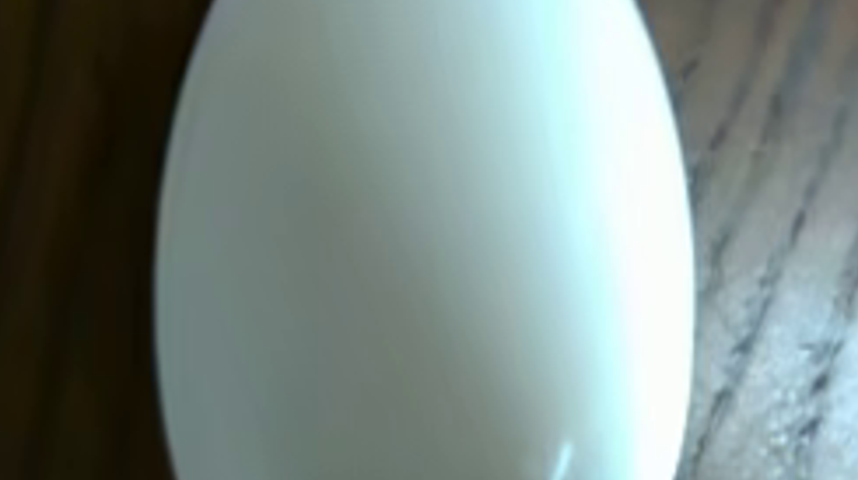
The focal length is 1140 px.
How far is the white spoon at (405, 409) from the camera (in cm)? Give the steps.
True span ≈ 3.6 cm
Edge pixels: (166, 409), (684, 409)
Span in the image = 684 − 166 = 518 px
Depth = focal length × true span / span in the image = 1140 × 3.6 / 518 = 7.9 cm
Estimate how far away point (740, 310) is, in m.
0.08
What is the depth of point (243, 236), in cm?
7.3
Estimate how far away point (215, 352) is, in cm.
7.7
